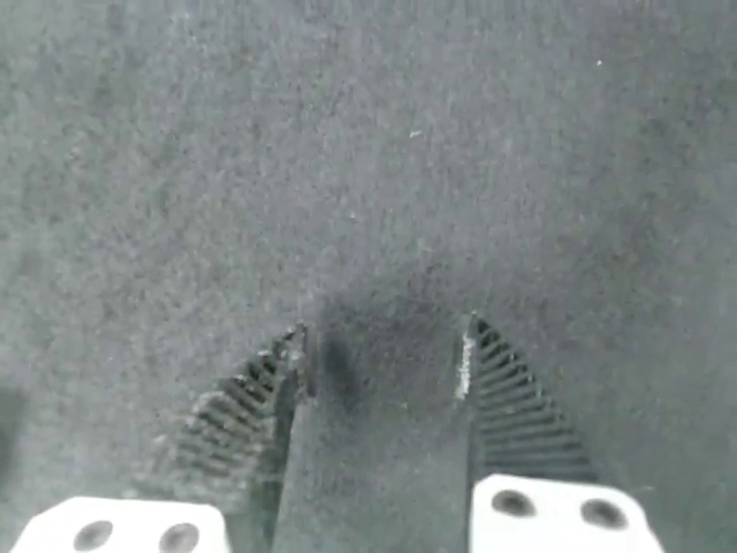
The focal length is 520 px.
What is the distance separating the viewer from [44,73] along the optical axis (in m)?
0.126

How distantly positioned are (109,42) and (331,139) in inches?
2.26

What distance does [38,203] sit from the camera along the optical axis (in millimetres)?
128

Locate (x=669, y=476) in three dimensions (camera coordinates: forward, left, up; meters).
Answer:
(0.142, -0.083, -0.056)

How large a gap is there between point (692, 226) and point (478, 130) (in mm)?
62

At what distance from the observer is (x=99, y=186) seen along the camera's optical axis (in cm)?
12.8

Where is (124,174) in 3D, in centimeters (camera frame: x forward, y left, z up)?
(12.8, 5.8, 2.3)

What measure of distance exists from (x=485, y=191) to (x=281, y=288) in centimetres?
5.7

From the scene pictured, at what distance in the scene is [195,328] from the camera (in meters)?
0.132

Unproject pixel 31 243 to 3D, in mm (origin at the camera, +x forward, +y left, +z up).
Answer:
(128, 81, 6)

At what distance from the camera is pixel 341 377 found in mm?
135

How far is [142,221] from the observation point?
0.129m

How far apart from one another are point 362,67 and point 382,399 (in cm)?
8.4

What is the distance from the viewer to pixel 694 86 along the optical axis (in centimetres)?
13.5

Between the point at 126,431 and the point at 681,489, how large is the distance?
148 millimetres

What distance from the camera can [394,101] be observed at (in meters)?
0.131

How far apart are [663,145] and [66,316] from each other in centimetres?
15.7

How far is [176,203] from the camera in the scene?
5.09 inches
